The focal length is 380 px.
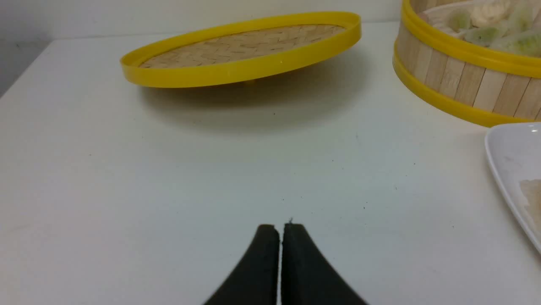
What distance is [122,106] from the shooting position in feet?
1.38

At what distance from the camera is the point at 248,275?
0.09m

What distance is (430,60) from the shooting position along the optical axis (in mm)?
389

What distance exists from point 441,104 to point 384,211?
16.6 cm

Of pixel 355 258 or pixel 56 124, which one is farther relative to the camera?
pixel 56 124

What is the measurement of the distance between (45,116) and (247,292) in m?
0.41

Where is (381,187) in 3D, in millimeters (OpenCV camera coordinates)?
(92, 26, 323)

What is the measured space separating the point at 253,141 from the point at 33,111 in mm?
246

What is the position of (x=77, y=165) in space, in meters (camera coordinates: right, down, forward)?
(-0.176, 0.008, 0.347)

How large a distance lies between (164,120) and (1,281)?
0.20 m

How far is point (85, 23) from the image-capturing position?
0.55m

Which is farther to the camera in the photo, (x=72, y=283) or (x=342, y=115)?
(x=342, y=115)

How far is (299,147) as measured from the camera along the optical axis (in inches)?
14.32

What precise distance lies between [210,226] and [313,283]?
0.22m

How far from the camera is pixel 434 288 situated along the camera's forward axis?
0.25 m

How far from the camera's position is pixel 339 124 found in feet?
1.29

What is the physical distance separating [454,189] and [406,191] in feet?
0.13

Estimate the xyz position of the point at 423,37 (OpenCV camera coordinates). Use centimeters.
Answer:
(15.1, -11.9, 38.4)

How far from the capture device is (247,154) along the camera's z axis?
0.36 metres

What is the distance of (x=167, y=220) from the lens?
0.30 meters
